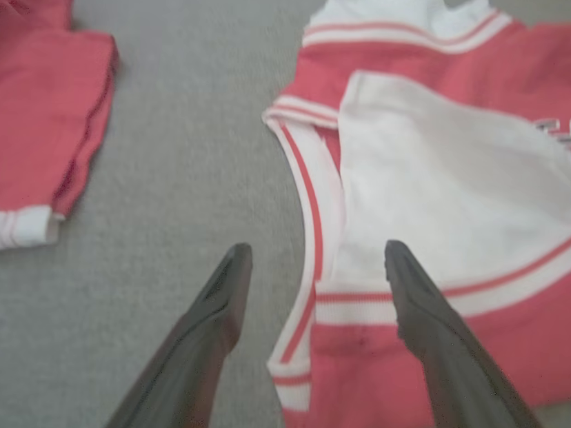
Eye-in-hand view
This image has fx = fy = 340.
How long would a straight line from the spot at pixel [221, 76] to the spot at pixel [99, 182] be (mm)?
100 millimeters
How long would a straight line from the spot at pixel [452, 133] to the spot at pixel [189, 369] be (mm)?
165 millimeters
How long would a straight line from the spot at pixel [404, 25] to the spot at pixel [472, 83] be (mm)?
68 millimeters
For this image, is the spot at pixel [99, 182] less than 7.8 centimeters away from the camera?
No
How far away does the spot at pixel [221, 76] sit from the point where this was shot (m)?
0.219 meters from the camera.
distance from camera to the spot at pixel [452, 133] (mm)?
The camera is 170 millimeters from the spot at pixel [452, 133].
